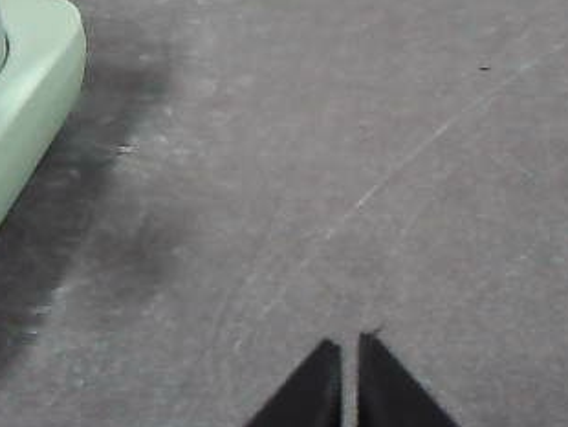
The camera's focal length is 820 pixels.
### Need to know if the surface at column 299, row 246 is further from the camera than the surface at column 548, row 136. Reply YES or NO.
NO

### The surface at column 65, row 171 is how far from the camera? No need to be exact. Spell it out.
Thirty-eight centimetres

### The surface at column 244, row 72 is further than the surface at column 477, row 323 by how much? No need to be exact. Spell it out.
Sixteen centimetres

### What depth would a depth sensor at the camera report for the surface at column 563, row 129? No need to be exact. Spell it out.
Thirty-nine centimetres

### What's the depth of the surface at column 449, row 350 in this frame? No need to be exact. Spell it out.
Twenty-eight centimetres

